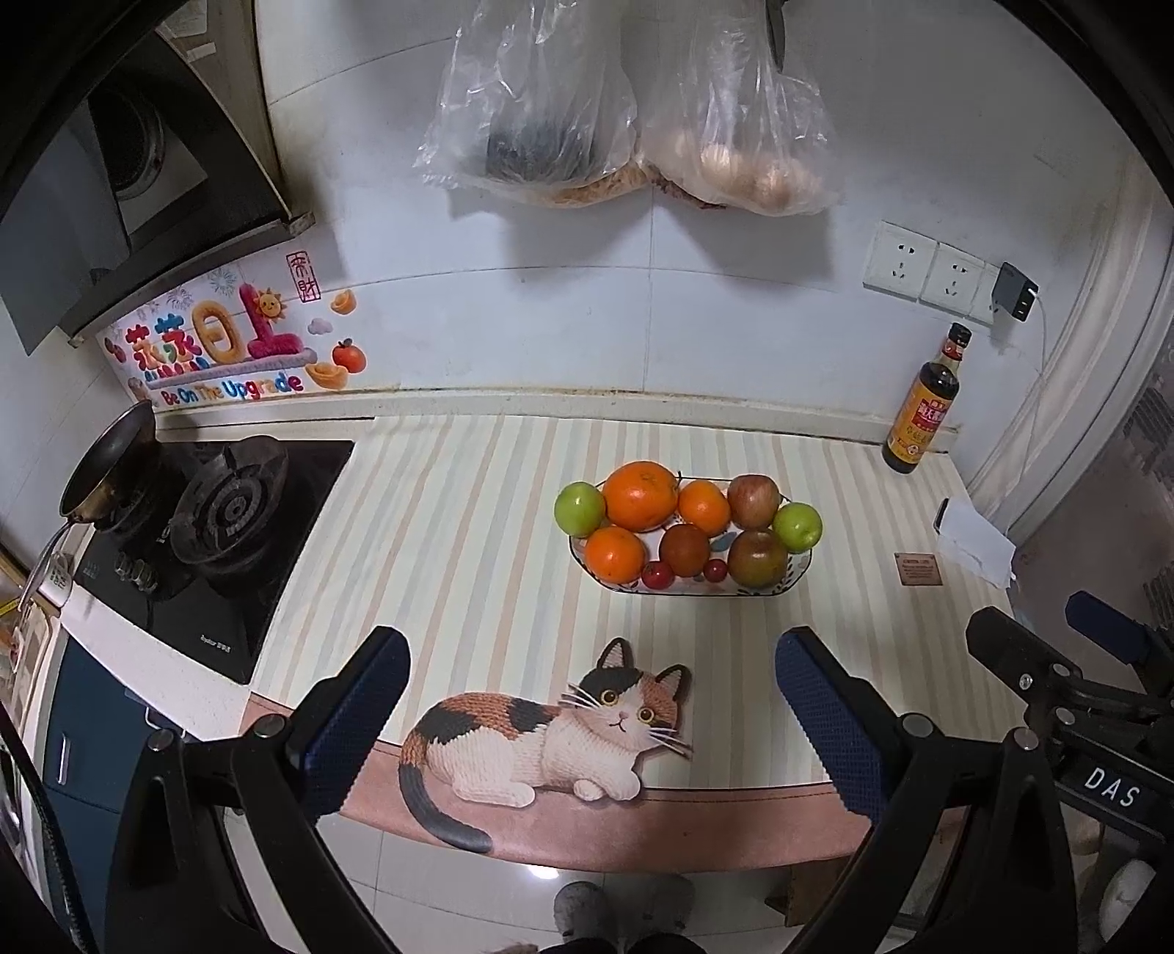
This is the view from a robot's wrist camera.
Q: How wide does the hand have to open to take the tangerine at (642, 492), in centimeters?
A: 7.6 centimeters
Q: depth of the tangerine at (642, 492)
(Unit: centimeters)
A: 45.5 centimeters
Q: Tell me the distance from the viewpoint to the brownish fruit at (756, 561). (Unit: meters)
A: 0.419 meters
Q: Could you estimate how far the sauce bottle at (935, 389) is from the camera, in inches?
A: 17.7 inches
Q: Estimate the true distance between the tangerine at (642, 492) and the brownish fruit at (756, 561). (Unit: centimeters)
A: 13.5 centimeters
